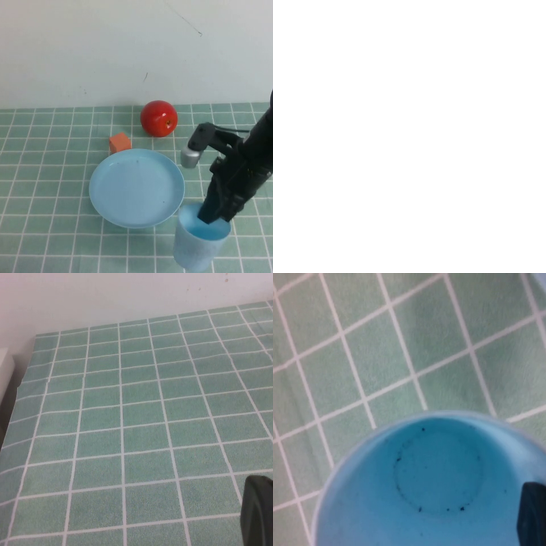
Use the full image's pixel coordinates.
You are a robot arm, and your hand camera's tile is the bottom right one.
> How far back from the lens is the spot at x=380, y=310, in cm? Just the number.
24.1
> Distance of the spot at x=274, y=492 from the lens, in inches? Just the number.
11.0
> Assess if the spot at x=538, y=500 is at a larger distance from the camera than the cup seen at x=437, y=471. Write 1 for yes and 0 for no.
0
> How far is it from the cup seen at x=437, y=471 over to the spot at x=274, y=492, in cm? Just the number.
15.3
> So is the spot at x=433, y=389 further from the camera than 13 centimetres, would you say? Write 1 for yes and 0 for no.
1
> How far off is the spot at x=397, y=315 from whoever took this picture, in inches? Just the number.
9.3
